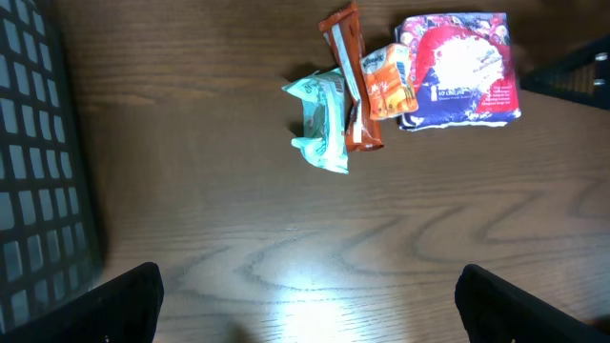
Planning a pinch grasp on the glossy orange packet @ (386,65): how wide is it in inches? Leave out the unit.
1.8

How far off is the pale green packet @ (318,89) from the glossy orange packet @ (386,65) in inches? Leave out the unit.
2.9

What's the span of the glossy orange packet @ (386,65) along its longest direction in inches? Leave out the unit.
2.8

